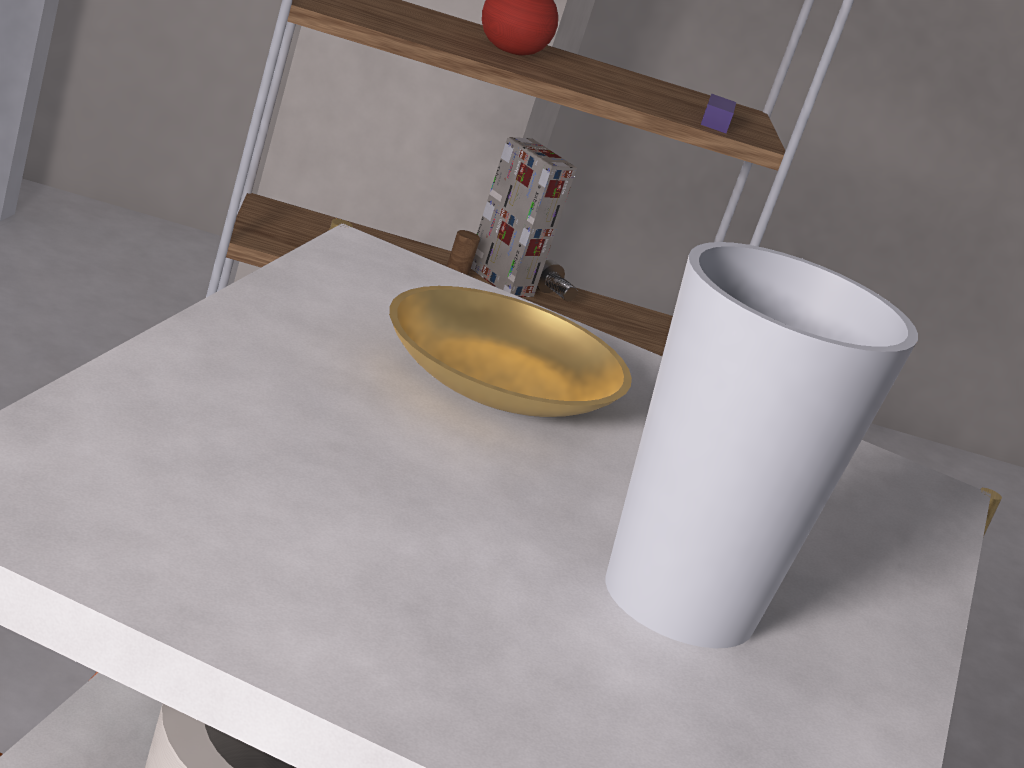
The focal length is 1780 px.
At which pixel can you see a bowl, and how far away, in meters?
[508,352], 0.672 meters

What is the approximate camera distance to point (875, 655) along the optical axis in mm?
553

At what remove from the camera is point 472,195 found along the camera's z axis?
3186 millimetres

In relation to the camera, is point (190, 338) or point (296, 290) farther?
point (296, 290)

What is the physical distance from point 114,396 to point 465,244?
58.99 inches

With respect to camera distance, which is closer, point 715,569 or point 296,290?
point 715,569

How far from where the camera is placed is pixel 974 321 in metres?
4.341

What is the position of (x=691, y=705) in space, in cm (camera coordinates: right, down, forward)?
(5.0, 8.9, 49.4)

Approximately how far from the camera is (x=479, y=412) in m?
0.625

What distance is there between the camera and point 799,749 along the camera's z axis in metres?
0.490

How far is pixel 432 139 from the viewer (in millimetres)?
3169

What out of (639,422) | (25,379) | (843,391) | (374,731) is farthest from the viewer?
(25,379)

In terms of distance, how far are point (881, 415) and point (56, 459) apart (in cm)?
407.3

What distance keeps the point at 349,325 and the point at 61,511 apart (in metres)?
0.194

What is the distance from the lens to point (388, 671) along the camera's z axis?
463mm

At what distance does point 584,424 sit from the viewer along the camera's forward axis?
25.34 inches

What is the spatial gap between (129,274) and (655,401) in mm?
3494

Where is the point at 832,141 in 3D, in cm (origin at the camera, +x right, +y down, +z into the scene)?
(74.8, -56.6, 415.9)
